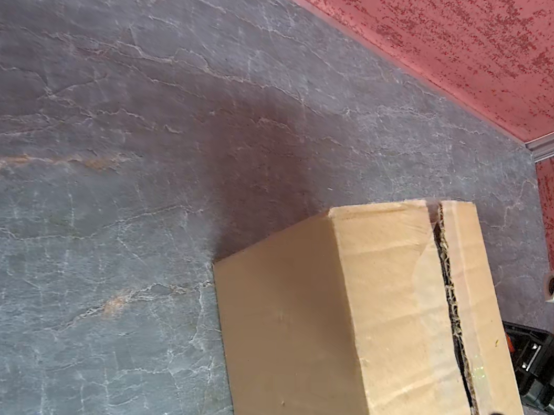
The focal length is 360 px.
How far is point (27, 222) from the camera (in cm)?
23.7
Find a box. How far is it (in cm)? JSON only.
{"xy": [358, 300], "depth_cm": 16.9}
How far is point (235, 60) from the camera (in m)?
0.358
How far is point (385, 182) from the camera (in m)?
0.453
